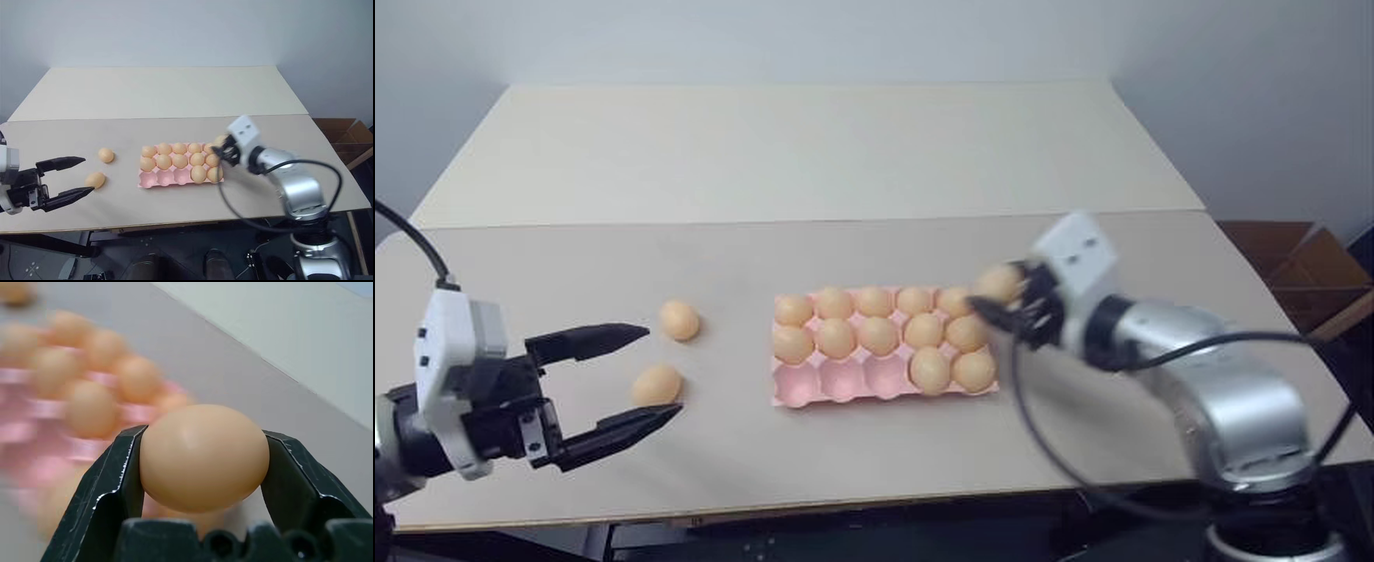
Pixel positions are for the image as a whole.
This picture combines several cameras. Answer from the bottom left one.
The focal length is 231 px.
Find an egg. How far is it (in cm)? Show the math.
Pixel: (203, 456)
Endpoints: (139, 459), (268, 459)
Apparent span = 268 - 139 = 129 px
Physical span ≈ 4.4 cm
Distance from the camera = focal length × physical span / apparent span = 231 × 4.4 / 129 = 7.9 cm
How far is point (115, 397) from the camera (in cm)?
17.2
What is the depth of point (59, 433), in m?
0.16
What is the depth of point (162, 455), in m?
0.07
